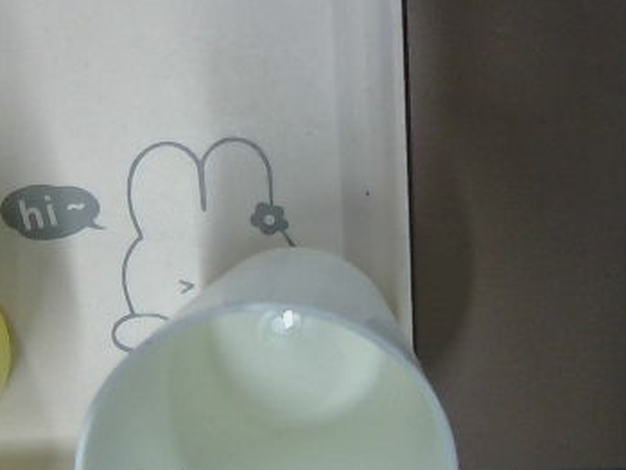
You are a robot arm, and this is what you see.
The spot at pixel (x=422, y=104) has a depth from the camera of 23.5cm.
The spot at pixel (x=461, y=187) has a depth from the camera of 24.0cm.
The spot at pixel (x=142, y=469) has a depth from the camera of 19.7cm.
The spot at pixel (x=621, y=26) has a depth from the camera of 22.6cm.
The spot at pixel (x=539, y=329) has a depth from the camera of 24.9cm.
